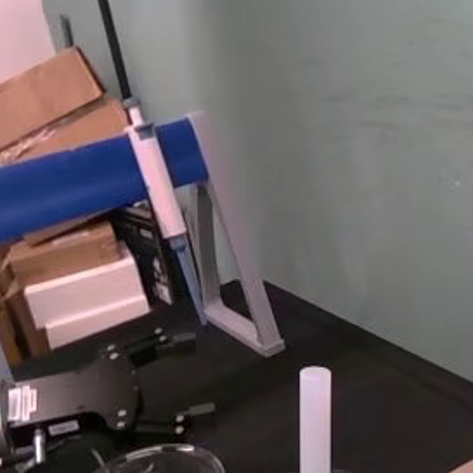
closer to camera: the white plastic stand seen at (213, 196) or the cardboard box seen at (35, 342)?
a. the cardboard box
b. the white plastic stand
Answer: b. the white plastic stand
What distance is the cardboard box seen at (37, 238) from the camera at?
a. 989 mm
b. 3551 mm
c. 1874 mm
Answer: c. 1874 mm
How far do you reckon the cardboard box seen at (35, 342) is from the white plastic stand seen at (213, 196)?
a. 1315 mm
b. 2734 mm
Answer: a. 1315 mm
